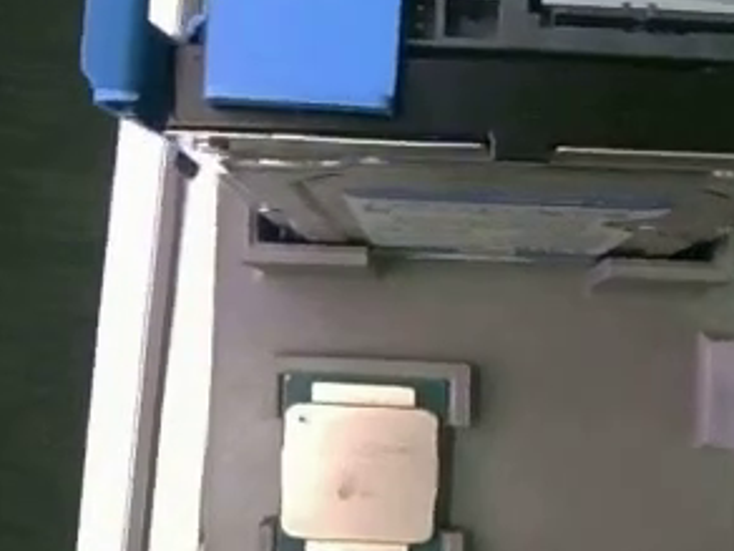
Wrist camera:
What's the distance between the point at [297, 338] and the silver processor at [358, 469], in centimeters? Tell me briefly.
Straight line: 4.3 cm.
What's the distance between the point at [468, 300] and the point at [202, 139], in centimeters? Tell me briefly.
Straight line: 15.0 cm.
What's the distance between the point at [416, 411] and the point at [71, 51], in centimeters? Tell me briefly.
Straight line: 102.7 cm.
What's the distance between the point at [687, 232] and the point at [632, 441], in centimeters? Tell me briefly.
Straight line: 9.5 cm.
Taking the point at [687, 232] as the reference, how far behind it is the silver processor at [358, 469] in depth, in centimeters? Tell me briefly.
I'd say 6.9 cm.
Given 58 cm, is the point at [71, 51] nearer the camera than that?
no
Out of the point at [202, 139] and the point at [468, 300], which is closer in? Tell me briefly.
The point at [202, 139] is closer.
What distance separates the point at [632, 441] from the camera, in centimeters? Tell me briefly.
The depth is 27.9 cm.
